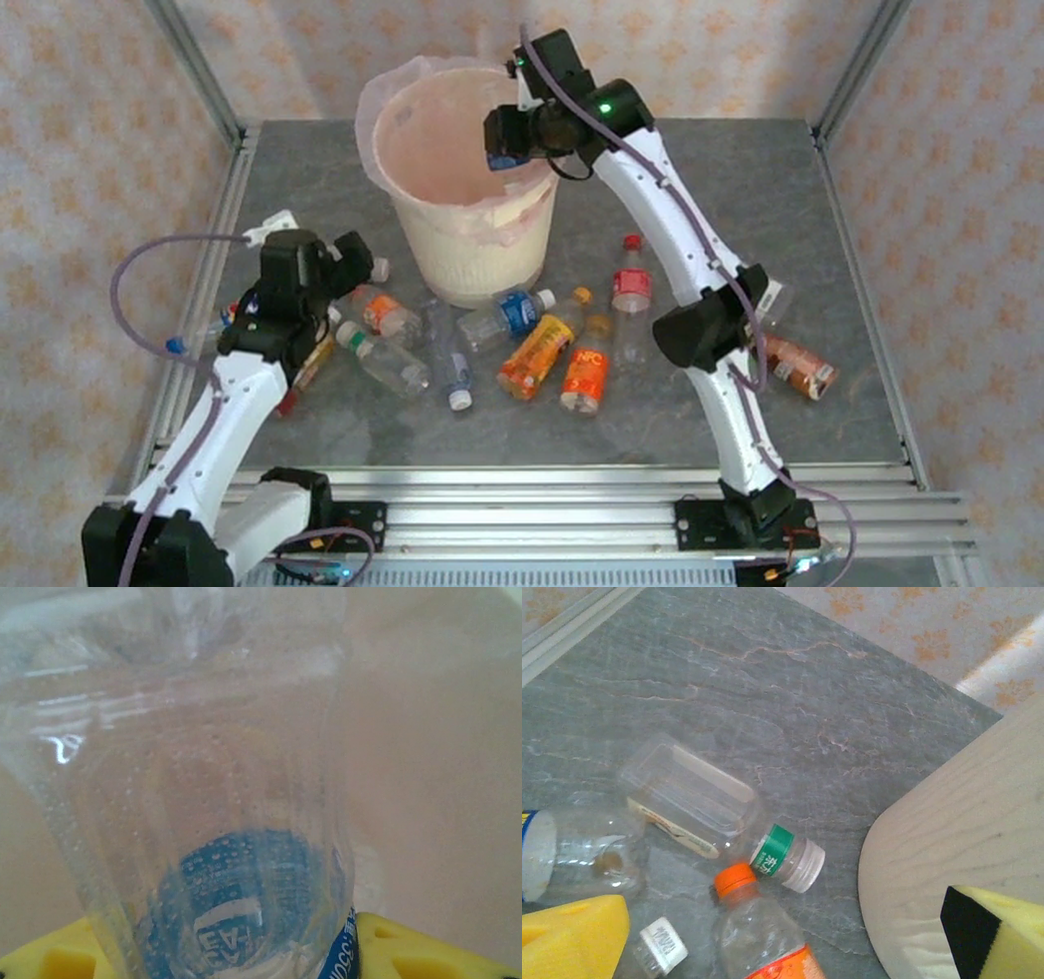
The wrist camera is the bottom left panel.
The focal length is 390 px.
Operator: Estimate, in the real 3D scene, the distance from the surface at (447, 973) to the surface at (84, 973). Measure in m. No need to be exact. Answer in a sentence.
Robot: The vector from the surface at (447, 973) to the surface at (84, 973) has a length of 0.07 meters.
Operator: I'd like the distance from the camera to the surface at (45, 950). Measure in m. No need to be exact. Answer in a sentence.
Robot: The range from the camera to the surface at (45, 950) is 0.07 meters.
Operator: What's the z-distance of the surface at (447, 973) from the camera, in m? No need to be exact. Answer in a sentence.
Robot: The scene depth at the surface at (447, 973) is 0.07 meters.
